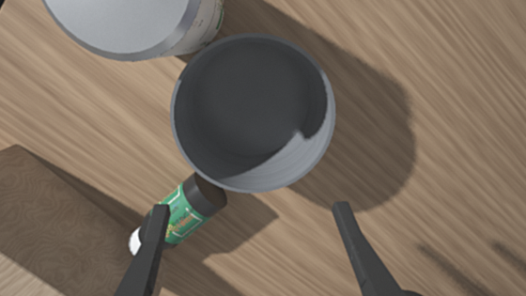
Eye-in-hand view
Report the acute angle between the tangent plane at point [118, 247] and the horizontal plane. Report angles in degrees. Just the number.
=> 90
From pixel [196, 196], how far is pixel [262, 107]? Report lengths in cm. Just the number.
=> 9.4
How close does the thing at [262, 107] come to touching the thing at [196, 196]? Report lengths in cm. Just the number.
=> 2.4
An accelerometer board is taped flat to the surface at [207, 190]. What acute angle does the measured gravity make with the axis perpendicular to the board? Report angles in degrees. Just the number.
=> 90
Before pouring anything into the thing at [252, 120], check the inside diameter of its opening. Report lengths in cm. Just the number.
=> 10.5
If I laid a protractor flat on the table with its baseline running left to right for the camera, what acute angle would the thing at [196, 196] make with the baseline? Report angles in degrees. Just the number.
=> 41
